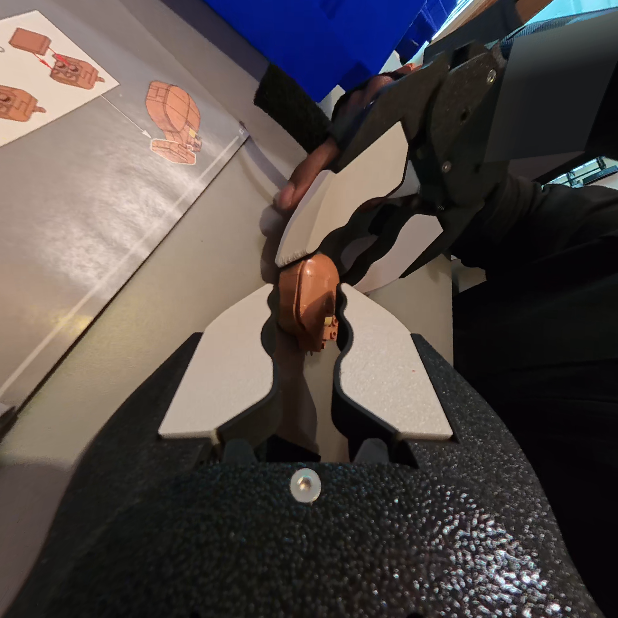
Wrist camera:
depth from camera for the grey table at <173, 301>
Report lengths in centimetres.
12.1 cm.
So which is further, the blue bin at <317, 43> or the open instruction booklet at <100, 150>?
The blue bin.
The blue bin at <317, 43> and the surface at <564, 191>: distance in centimetres?
34.5 cm.
Which one is farther, camera-wise: the rounded brown lego assembly at <307, 301> or the surface at <9, 385>?
The rounded brown lego assembly at <307, 301>.
Give me the direct distance from the open instruction booklet at <100, 150> to the grey table at <173, 301>. Report lengths in centimetres.
7.2 cm.
How much distance separates the camera from the surface at <564, 191> in centimetres?
32.6 cm.
Looking at this photo, would you say the surface at <376, 18> is nearer to the camera than the surface at <202, 303>? Yes or no?
No.
